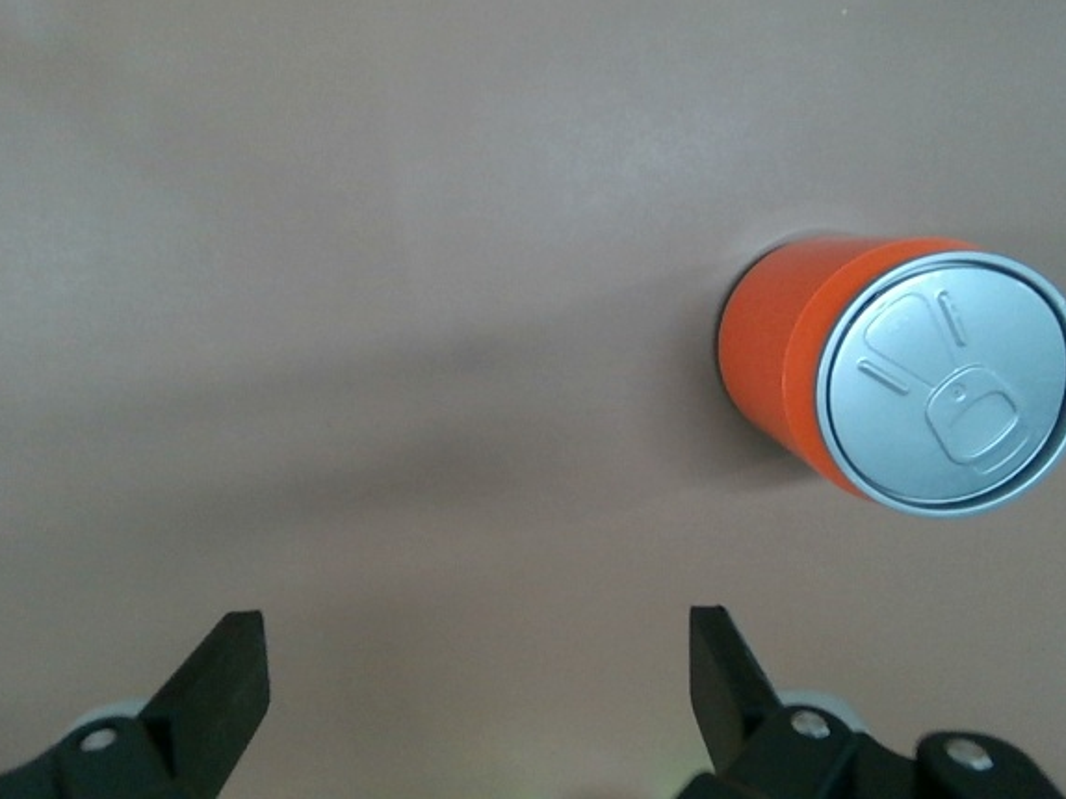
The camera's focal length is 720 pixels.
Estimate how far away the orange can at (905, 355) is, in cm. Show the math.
Real size ≈ 16.6 cm
Edges: (856, 493), (948, 238)
Size in pixels = sqrt((948 - 856)^2 + (493 - 238)^2) = 271 px
Depth = focal length * real size / size in pixels = 720 * 16.6 / 271 = 44.1 cm
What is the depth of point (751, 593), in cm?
67.6
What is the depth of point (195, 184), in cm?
61.4
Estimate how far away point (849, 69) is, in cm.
59.7
